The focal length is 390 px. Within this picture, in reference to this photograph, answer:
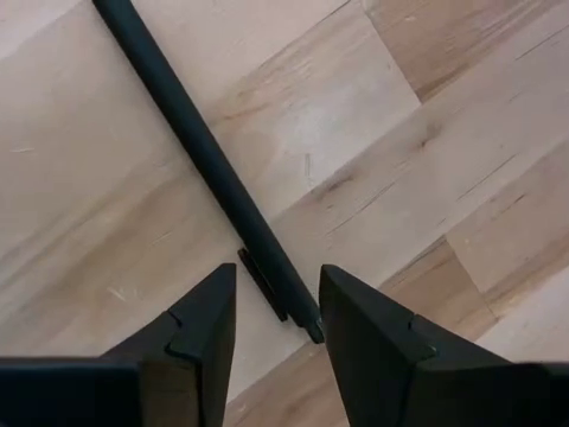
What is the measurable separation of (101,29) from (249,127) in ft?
0.18

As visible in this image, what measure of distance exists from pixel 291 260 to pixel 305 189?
2.5 centimetres

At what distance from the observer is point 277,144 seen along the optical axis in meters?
0.13

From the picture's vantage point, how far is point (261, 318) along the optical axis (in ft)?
0.45

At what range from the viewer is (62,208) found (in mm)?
117

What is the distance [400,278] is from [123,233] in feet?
0.33

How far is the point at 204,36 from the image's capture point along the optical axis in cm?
12.2

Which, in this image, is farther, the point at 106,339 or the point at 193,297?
the point at 106,339

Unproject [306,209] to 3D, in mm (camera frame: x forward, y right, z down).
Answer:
(136, 7, -1)

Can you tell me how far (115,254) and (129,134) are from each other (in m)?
0.04

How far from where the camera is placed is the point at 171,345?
60mm

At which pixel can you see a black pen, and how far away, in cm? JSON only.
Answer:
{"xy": [205, 150], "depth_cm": 12.2}

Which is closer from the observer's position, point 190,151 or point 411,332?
point 411,332

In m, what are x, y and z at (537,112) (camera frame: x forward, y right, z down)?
(0.153, 0.095, -0.038)

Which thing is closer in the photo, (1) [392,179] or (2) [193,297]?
(2) [193,297]

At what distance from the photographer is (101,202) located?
120mm

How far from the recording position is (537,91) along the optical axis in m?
0.15

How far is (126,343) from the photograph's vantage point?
0.199ft
